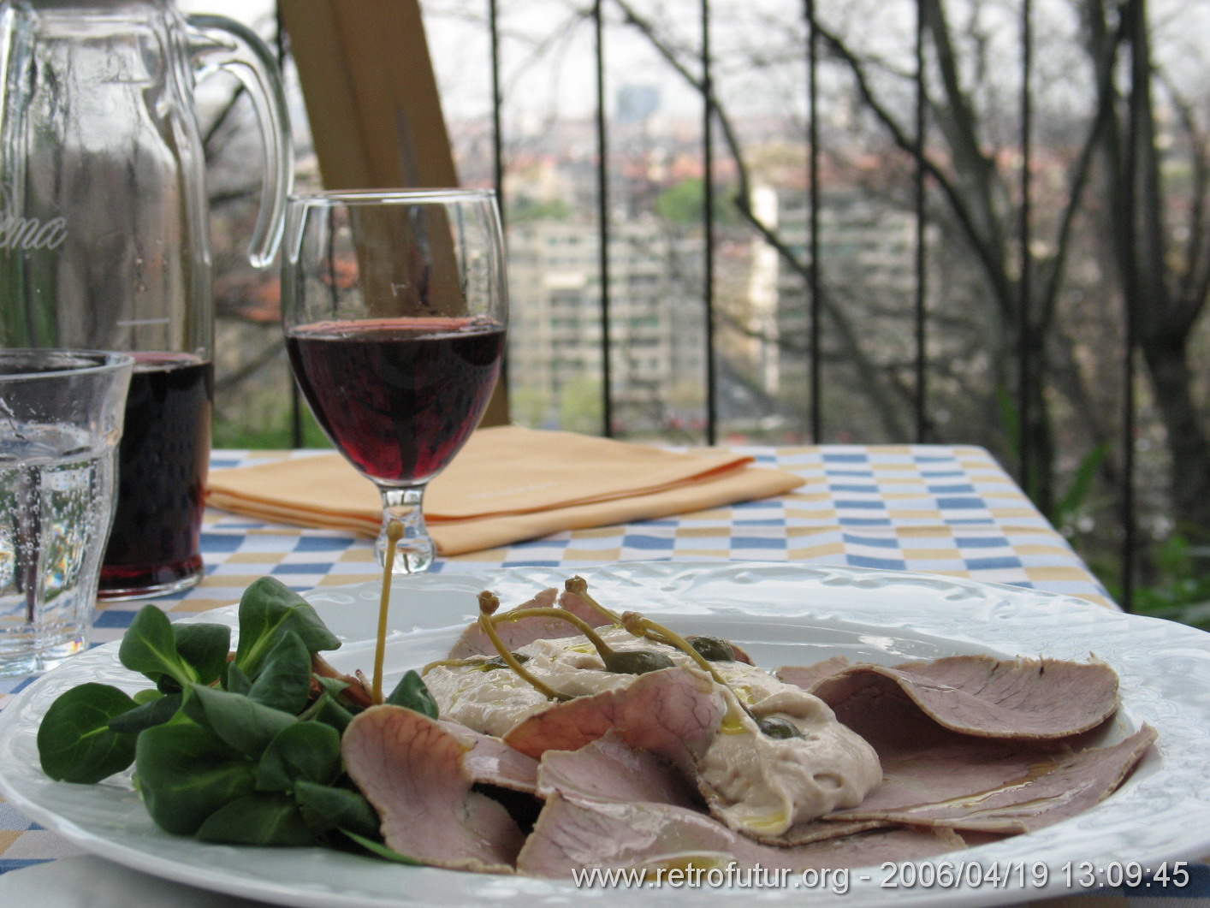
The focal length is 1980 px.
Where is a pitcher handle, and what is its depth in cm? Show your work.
Pixel: (269, 109)
Edges: (225, 17), (271, 262)
Span in pixels = sqrt((271 - 225)^2 + (262 - 17)^2) = 249 px
Actual span: about 8.9 cm
Distance = focal length * actual span / span in pixels = 1980 * 8.9 / 249 = 70.8 cm
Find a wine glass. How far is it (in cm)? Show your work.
Pixel: (394, 335)
Edges: (388, 192), (409, 571)
Span in pixels = sqrt((409 - 388)^2 + (571 - 192)^2) = 380 px
Actual span: about 12.7 cm
Distance = focal length * actual span / span in pixels = 1980 * 12.7 / 380 = 66.2 cm
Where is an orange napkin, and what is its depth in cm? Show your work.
Pixel: (507, 489)
Edges: (207, 499), (803, 479)
Span in pixels = sqrt((803 - 207)^2 + (499 - 479)^2) = 596 px
Actual span: about 24.2 cm
Distance = focal length * actual span / span in pixels = 1980 * 24.2 / 596 = 80.4 cm
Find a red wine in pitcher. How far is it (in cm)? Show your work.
Pixel: (161, 477)
Edges: (144, 593), (178, 353)
Span in pixels = sqrt((178 - 144)^2 + (593 - 353)^2) = 242 px
Actual span: about 8.1 cm
Distance = focal length * actual span / span in pixels = 1980 * 8.1 / 242 = 66.3 cm
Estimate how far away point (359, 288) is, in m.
0.658
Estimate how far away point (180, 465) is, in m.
0.666
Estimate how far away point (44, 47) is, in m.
0.642
